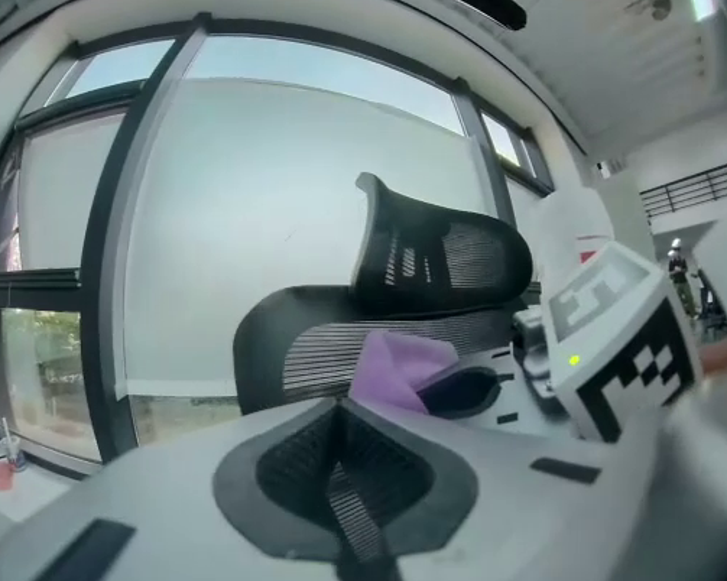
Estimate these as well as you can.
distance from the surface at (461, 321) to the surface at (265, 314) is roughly 10.6 inches
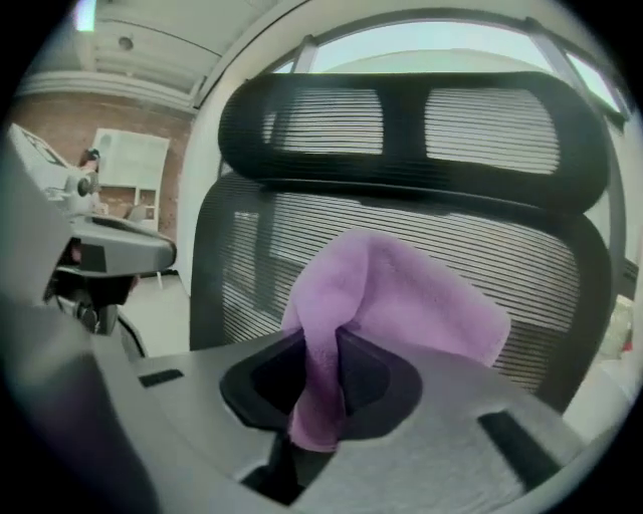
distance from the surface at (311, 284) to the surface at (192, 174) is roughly 69.2 inches
